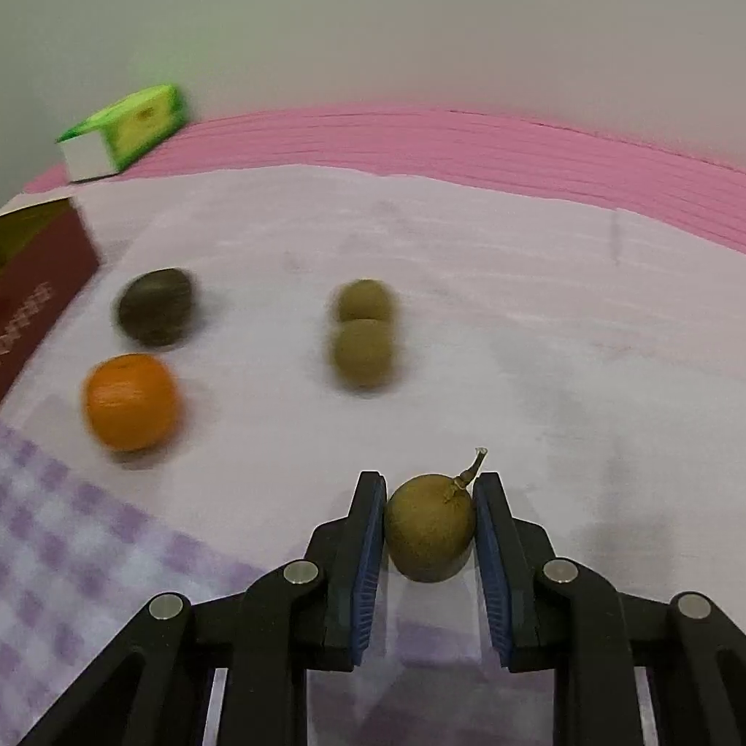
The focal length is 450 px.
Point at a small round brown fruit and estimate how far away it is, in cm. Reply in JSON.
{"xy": [366, 299], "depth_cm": 16.5}
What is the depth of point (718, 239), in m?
0.233
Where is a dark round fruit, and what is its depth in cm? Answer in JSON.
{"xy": [156, 306], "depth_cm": 16.2}
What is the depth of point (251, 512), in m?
0.129
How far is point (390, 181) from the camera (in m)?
0.270
